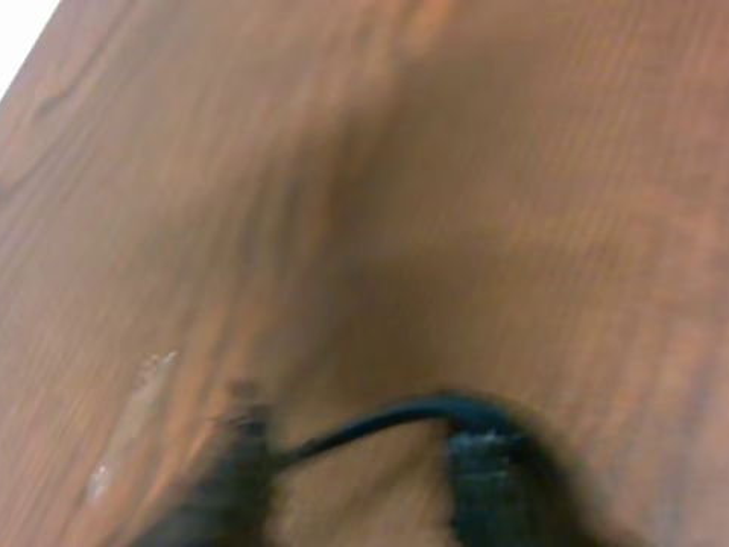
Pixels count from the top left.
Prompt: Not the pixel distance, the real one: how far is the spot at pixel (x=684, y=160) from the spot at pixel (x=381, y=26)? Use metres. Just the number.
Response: 0.16

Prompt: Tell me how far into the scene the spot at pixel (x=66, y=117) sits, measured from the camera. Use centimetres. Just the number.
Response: 35

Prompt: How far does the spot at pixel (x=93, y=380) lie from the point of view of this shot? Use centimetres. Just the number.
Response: 27

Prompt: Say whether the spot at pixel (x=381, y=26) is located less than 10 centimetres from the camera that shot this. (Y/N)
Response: N

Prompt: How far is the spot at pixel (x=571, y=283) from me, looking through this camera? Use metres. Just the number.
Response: 0.18

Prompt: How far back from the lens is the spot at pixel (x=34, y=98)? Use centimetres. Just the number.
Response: 38

